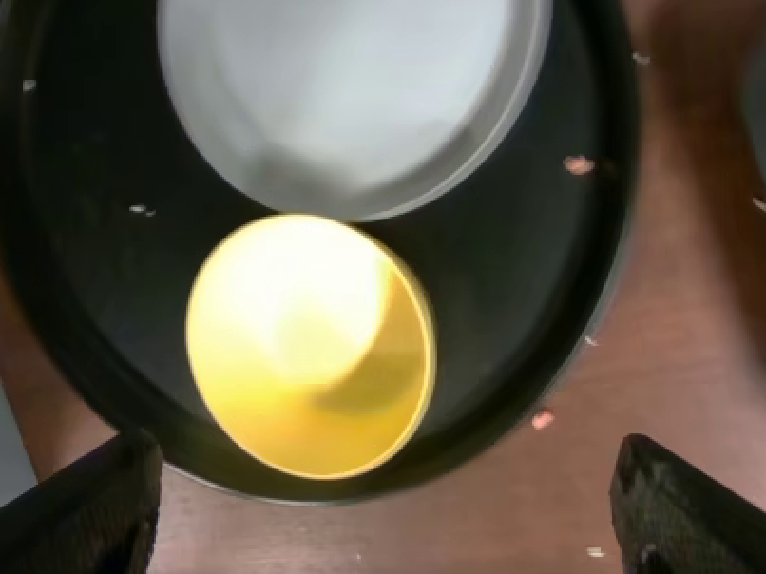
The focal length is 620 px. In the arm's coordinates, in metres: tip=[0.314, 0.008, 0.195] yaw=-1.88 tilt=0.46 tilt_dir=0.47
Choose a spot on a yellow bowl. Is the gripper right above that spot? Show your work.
Yellow bowl: pixel (308, 327)
Where the gripper would land: (528, 269)
Offset right in the picture ≈ -0.106 m
Offset up in the picture ≈ -0.035 m
Picture right, in the arm's axes = (cos(yaw), sin(yaw)) = (cos(-1.88), sin(-1.88)) = (-0.304, -0.953)
Picture up, in the arm's axes = (-sin(yaw), cos(yaw)) = (0.953, -0.304)
Move = offset right * picture right + offset up * picture up = -0.106 * (-0.304, -0.953) + (-0.035) * (0.953, -0.304) = (-0.001, 0.112) m
New position = tip + move = (0.314, 0.008) + (-0.001, 0.112) = (0.313, 0.120) m
Distance to move = sqrt((-0.001)^2 + 0.112^2) = 0.112 m
Lined up (within 0.02 m)? 0.112 >= 0.02, so no
